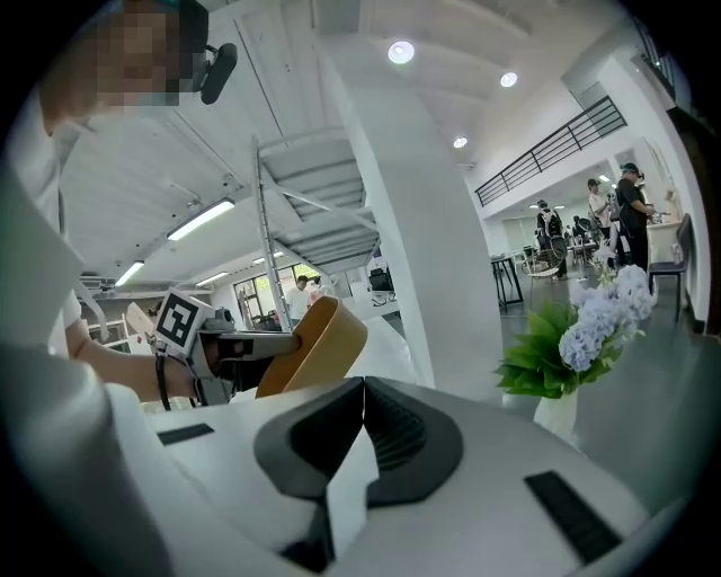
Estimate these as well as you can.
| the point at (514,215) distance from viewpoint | 410.7 cm |
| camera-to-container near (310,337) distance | 23.9 cm |
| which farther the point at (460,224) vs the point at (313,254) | the point at (313,254) |
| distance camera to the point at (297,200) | 107.2 cm |
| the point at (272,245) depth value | 62.1 cm |
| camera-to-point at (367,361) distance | 114.9 cm |
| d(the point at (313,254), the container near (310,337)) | 99.3 cm |
